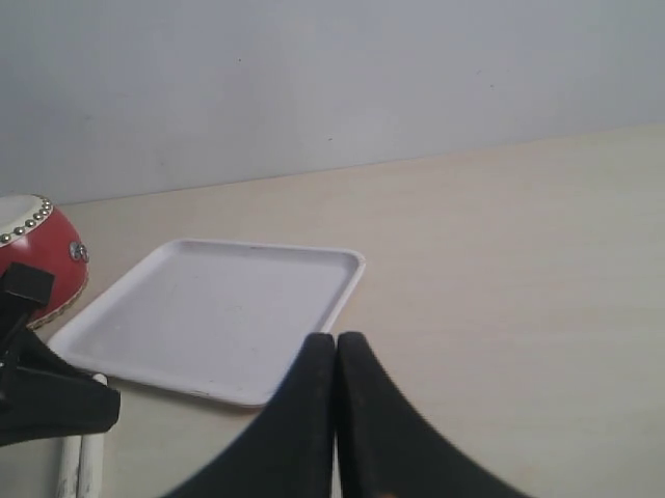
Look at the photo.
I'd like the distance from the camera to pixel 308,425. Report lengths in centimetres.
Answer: 7.8cm or so.
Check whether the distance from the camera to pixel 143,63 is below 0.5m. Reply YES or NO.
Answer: NO
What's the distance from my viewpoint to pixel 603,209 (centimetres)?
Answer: Around 50.9cm.
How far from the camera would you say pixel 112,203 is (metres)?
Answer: 0.770m or so.
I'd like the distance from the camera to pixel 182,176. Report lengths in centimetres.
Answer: Pixel 182,176 sits about 76.2cm away.
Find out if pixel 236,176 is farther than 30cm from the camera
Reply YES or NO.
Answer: YES
